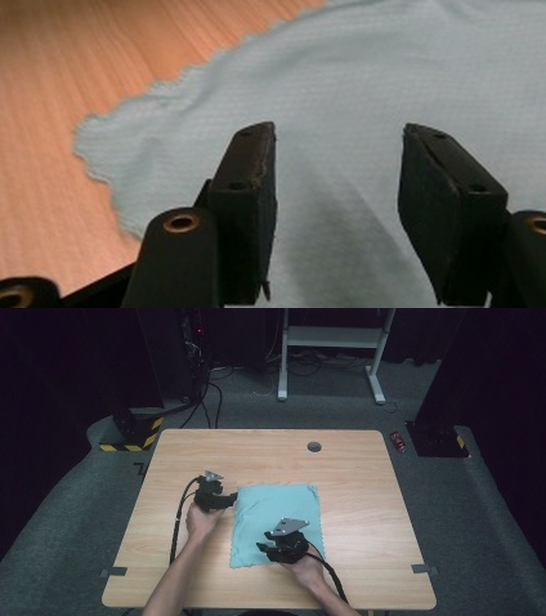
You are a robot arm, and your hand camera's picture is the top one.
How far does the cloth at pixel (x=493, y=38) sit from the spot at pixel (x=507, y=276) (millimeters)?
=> Roughly 124 millimeters
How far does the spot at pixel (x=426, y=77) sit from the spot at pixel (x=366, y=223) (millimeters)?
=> Roughly 64 millimeters
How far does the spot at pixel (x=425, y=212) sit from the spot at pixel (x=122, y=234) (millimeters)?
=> Roughly 94 millimeters
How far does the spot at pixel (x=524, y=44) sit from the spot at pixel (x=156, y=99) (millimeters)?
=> Roughly 144 millimeters
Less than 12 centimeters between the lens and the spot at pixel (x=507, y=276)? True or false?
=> True
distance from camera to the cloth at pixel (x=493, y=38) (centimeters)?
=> Roughly 16 centimeters
